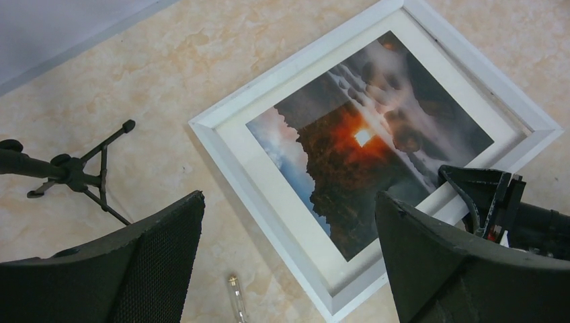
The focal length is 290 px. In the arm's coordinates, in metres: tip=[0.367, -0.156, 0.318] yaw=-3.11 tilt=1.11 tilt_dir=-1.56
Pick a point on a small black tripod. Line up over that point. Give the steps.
Small black tripod: at (62, 171)
Going straight down, the gripper lands at: (279, 221)
Offset right in the image ≈ -0.255 m
Offset up in the image ≈ 0.051 m
Image right, in the arm's axes = (cos(yaw), sin(yaw)) = (cos(-3.11), sin(-3.11)) = (-1.000, -0.032)
Image up, in the arm's axes = (-sin(yaw), cos(yaw)) = (0.032, -1.000)
Move = offset right × image right + offset up × image up = -0.255 × (-1.000, -0.032) + 0.051 × (0.032, -1.000) = (0.257, -0.043) m
Target = tip + move = (0.367, -0.156) + (0.257, -0.043) = (0.624, -0.199) m
Length of the move = √(0.257² + (-0.043)²) = 0.261 m
Lined up before the move (within 0.02 m)? 0.261 ≥ 0.02, so no
